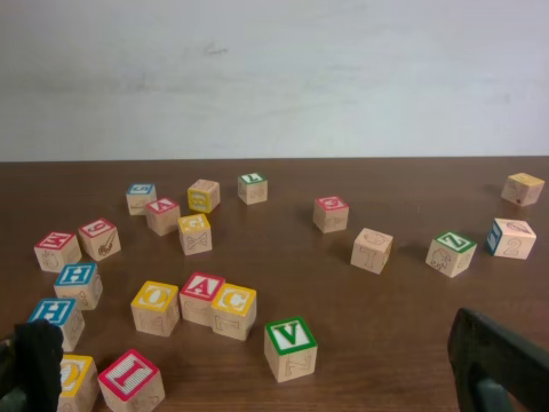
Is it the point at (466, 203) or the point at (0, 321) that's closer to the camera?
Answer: The point at (0, 321).
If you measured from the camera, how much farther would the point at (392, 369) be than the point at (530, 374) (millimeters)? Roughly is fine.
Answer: Approximately 217mm.
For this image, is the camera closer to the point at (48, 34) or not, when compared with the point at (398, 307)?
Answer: No.
